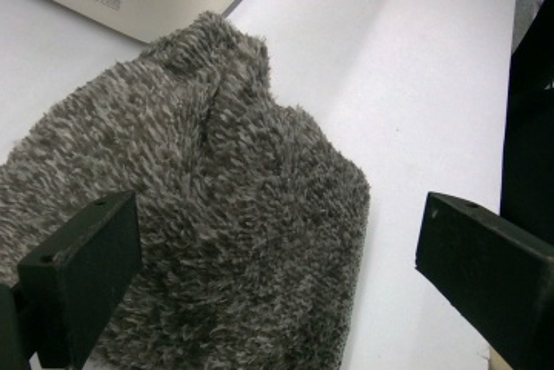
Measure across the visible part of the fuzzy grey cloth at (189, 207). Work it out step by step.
Physical size: about 14.1 cm
Endpoints: (49, 111), (350, 318)
Size in the image = sqrt((350 - 49)^2 + (318 - 111)^2) = 365 px
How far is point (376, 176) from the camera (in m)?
0.189
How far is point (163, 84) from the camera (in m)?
0.125
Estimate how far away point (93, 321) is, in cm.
6.5
